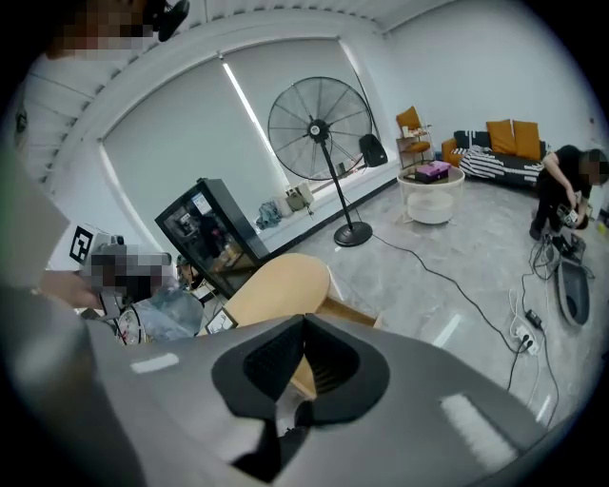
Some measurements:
pixel of the table: [277, 284]
the surface at [240, 321] → the surface at [247, 191] length: 1.409m
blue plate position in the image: not in view
